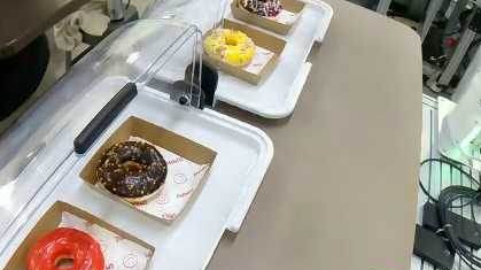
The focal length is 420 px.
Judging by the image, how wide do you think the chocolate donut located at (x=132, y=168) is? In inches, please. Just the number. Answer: 3.4
